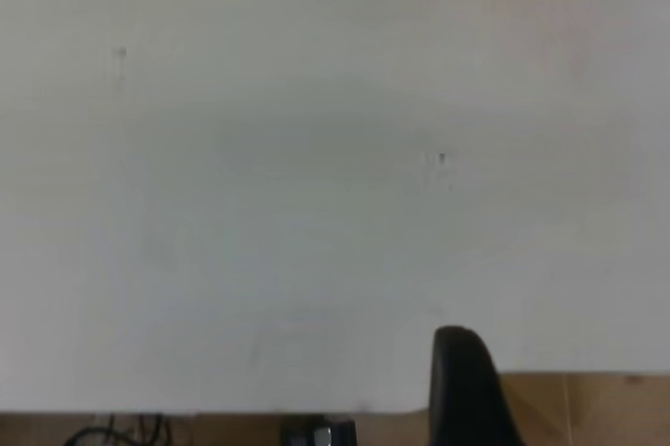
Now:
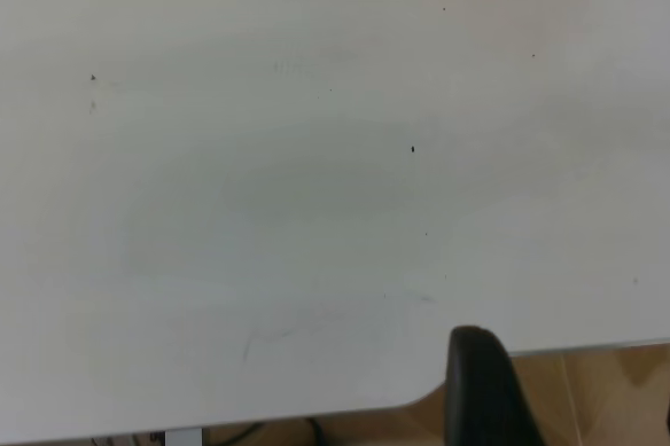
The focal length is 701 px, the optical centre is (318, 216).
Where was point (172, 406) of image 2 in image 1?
[172, 392]
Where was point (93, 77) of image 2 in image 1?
[120, 52]
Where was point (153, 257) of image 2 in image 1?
[165, 241]
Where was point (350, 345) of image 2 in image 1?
[352, 351]
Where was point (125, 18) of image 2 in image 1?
out of view
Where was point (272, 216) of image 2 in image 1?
[288, 211]
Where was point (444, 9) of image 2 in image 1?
[486, 12]
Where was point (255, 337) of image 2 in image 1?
[259, 333]
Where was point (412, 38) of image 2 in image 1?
[449, 39]
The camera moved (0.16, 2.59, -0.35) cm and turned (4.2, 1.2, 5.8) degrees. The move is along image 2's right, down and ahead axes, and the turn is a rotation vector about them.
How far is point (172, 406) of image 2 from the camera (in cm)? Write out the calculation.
Match in image 1: (172, 392)
Lens distortion: small
Corrected for the turn = (172, 392) rotated by (-4.2, -1.2, -5.8) degrees = (175, 464)
Disparity in y = 464 - 406 = 58 px
Pixels from centre = 464 - 216 = 248 px
Depth = (focal length * move down - pixels from centre * move ahead) / disparity = (701 * 2.59 - 248 * (-0.35)) / 58 = (1815.59 - (-86.8)) / 58 = 1902.39 / 58 = 32.8 cm
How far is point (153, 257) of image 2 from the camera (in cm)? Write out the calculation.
Match in image 1: (165, 241)
Lens distortion: small
Corrected for the turn = (165, 241) rotated by (-4.2, -1.2, -5.8) degrees = (155, 309)
Disparity in y = 309 - 257 = 52 px
Pixels from centre = 309 - 216 = 93 px
Depth = (focal length * move down - pixels from centre * move ahead) / disparity = (701 * 2.59 - 93 * (-0.35)) / 52 = (1815.59 - (-32.55)) / 52 = 1848.14 / 52 = 35.5 cm
